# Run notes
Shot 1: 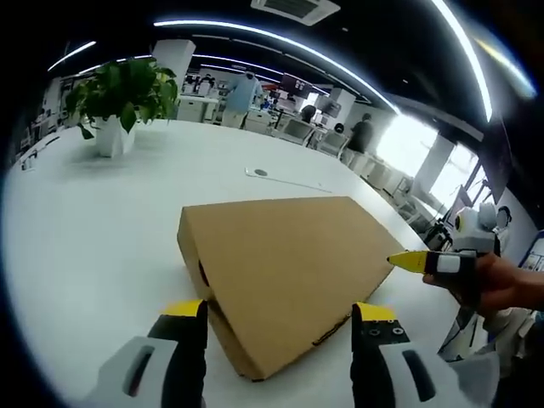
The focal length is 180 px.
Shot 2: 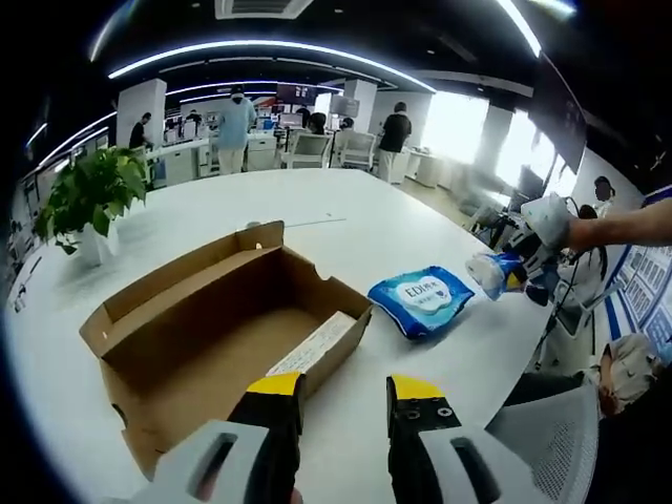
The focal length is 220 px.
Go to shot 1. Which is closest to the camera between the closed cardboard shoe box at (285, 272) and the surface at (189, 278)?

The closed cardboard shoe box at (285, 272).

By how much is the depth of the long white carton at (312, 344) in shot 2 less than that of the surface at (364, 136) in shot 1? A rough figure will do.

2.5 m.

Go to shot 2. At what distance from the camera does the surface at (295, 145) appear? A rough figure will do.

2.0 m.

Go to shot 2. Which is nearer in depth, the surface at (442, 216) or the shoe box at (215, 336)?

The shoe box at (215, 336).

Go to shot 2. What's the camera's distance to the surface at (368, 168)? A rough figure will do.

3.0 m.

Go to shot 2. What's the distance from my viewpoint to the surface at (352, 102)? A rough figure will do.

2.7 m.

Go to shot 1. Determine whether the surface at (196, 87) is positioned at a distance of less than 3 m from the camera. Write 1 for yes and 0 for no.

0

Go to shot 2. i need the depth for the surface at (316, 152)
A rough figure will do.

2.2 m.

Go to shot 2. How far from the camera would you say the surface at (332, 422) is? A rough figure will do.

0.2 m.

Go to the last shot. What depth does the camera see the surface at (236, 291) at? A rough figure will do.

0.3 m.

